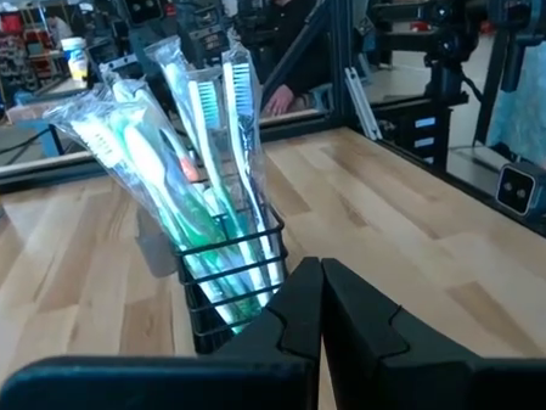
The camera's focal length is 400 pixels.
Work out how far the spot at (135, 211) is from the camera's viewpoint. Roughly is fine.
58cm
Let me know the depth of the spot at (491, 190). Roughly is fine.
48cm
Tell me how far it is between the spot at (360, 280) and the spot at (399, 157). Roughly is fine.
57cm
